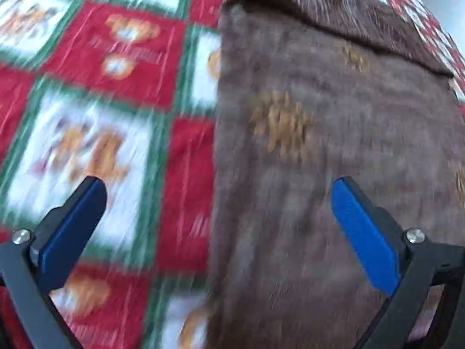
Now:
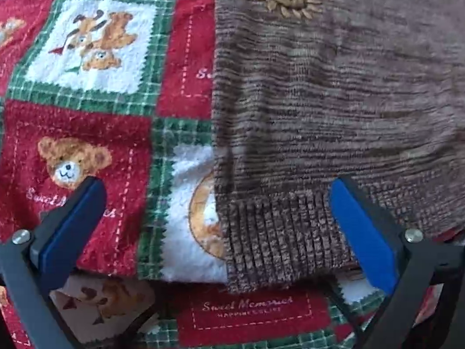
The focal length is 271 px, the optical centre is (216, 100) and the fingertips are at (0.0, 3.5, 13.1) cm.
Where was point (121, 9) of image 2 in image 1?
[112, 122]
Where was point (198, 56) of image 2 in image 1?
[195, 205]
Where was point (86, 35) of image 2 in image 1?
[72, 156]
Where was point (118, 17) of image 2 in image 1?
[109, 136]
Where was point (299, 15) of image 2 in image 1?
[296, 155]
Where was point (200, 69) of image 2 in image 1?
[196, 221]
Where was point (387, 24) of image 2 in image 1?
[374, 153]
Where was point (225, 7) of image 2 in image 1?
[225, 147]
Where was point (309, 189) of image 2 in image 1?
[287, 319]
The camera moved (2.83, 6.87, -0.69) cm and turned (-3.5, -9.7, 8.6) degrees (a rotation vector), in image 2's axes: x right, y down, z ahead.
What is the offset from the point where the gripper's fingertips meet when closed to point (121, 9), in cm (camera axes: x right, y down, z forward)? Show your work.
Same point in image 1: (112, 122)
Lens distortion: too large to triangulate
Depth by eye ≈ 15.5 cm
Right of the camera ≈ -6.0 cm
Down from the camera ≈ -5.7 cm
Offset = (right, down, depth) − fingertips = (-6.0, -5.7, 15.5) − (0.0, 3.5, 13.1) = (-6.0, -9.2, 2.4) cm
Between the fingers? no
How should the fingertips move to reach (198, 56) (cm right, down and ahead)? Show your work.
Same point in image 1: (195, 205)
Lens distortion: small
Without the rotation = (195, 205) rotated by (3.5, 9.7, -8.6) degrees = (255, 185)
Shift in y = 185 − 56 = 129 px
Pixels from centre = 185 − 100 = 85 px
Depth = (focal length × move down − pixels from centre × move ahead) / shift = (271 × 6.87 − 85 × (-0.69)) / 129 = (1861.77 − (-58.65)) / 129 = 1920.42 / 129 = 14.9 cm
Right of the camera = (x − centre x) × depth / focal length = (198 − 216) × 14.9 / 271 = -1.0 cm
Down from the camera = (y − centre y) × depth / focal length = (56 − 100) × 14.9 / 271 = -2.4 cm
Offset = (right, down, depth) − fingertips = (-1.0, -2.4, 14.9) − (0.0, 3.5, 13.1) = (-1.0, -5.9, 1.8) cm
Between the fingers? no
